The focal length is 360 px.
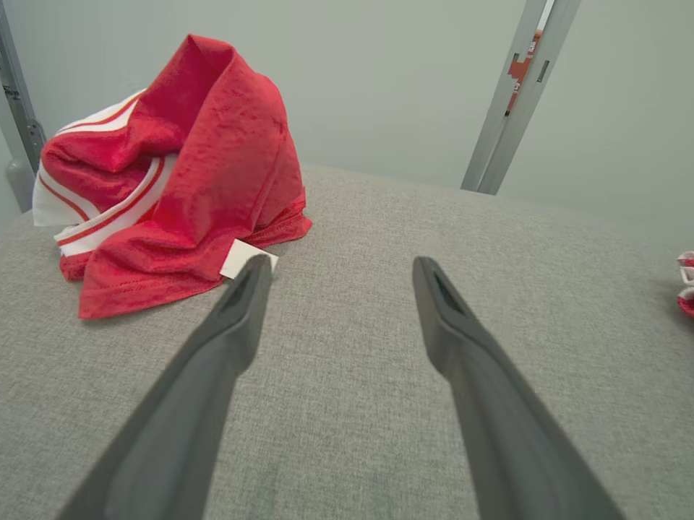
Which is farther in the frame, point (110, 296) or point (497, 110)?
point (497, 110)

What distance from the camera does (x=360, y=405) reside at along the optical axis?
18.8cm

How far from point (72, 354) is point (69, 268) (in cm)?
5.7

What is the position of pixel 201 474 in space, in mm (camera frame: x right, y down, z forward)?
(-27, 39, 63)

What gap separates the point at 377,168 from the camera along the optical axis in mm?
731

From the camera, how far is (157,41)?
622mm

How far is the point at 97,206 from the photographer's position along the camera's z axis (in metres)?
0.21

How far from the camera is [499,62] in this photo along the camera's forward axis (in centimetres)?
59.8

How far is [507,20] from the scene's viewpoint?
0.56m

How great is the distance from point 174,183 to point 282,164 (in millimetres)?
67

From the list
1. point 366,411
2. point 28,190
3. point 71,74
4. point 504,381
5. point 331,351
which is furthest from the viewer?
point 71,74

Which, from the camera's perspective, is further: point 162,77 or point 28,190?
point 28,190

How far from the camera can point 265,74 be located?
2.101ft

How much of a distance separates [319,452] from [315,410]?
0.02 metres

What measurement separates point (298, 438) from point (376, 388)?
0.05 meters

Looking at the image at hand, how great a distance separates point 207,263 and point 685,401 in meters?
0.31

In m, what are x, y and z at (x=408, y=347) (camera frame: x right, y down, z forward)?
(0.038, 0.053, 0.219)

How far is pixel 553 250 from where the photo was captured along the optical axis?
332 millimetres

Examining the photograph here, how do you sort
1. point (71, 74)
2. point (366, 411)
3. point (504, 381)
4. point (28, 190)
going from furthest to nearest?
point (71, 74) > point (28, 190) > point (366, 411) > point (504, 381)

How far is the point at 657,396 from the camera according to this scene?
21.7 cm

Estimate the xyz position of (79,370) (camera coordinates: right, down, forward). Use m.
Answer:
(-0.143, 0.059, 0.179)

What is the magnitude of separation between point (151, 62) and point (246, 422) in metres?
0.74

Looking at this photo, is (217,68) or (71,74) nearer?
(217,68)
